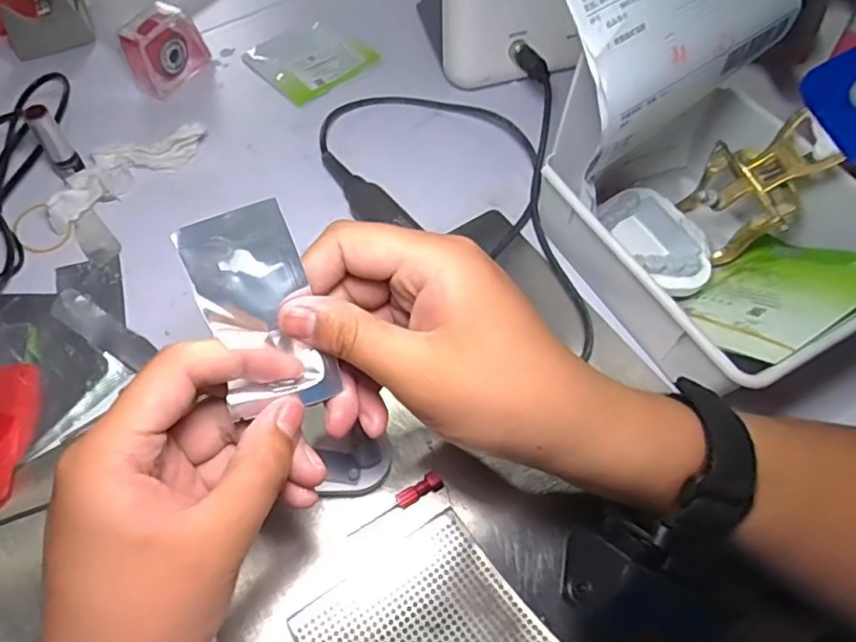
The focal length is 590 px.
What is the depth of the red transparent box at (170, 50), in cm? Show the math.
Edge pixels: (131, 73), (196, 26)
Physical size across the view ≈ 6.3 cm
Size in pixels = √((196 − 131)² + (73 − 26)²) = 80 px
Distance = focal length × physical size ÷ size in pixels = 590 × 6.3 ÷ 80 = 46.5 cm
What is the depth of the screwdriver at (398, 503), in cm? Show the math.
Edge pixels: (347, 536), (443, 482)
Physical size across the view ≈ 5.9 cm
Size in pixels = √((443 − 347)² + (536 − 482)²) = 110 px
Distance = focal length × physical size ÷ size in pixels = 590 × 5.9 ÷ 110 = 31.6 cm
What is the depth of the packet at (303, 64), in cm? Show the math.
Edge pixels: (243, 61), (380, 56)
Physical size across the view ≈ 11.8 cm
Size in pixels = √((380 − 243)² + (61 − 56)²) = 137 px
Distance = focal length × physical size ÷ size in pixels = 590 × 11.8 ÷ 137 = 50.8 cm
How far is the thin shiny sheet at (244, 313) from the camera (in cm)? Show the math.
Edge pixels: (241, 207), (308, 406)
Physical size across the view ≈ 8.6 cm
Size in pixels = √((308 − 241)² + (406 − 207)²) = 210 px
Distance = focal length × physical size ÷ size in pixels = 590 × 8.6 ÷ 210 = 24.2 cm
